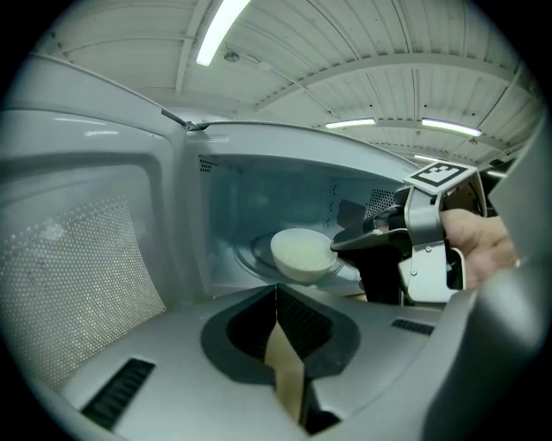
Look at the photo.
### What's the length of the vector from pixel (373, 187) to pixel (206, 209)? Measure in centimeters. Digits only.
29.1

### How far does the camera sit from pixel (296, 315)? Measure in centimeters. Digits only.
7.8

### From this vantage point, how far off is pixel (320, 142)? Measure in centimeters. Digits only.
12.3

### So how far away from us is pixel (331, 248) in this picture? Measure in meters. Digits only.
0.181

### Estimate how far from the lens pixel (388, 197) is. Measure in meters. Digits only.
0.179

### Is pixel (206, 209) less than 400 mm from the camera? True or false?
true

